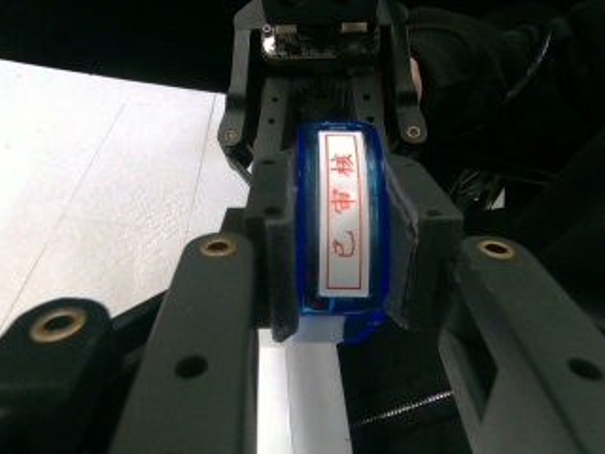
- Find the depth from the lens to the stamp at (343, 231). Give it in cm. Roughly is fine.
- 10 cm
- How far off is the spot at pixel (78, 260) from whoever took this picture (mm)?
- 280 mm
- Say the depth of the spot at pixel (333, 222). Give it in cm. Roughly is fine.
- 10 cm
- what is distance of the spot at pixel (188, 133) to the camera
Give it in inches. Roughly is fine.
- 17 in
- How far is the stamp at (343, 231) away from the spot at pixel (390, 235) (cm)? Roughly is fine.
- 1 cm
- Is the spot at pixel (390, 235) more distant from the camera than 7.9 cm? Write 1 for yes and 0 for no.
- 1
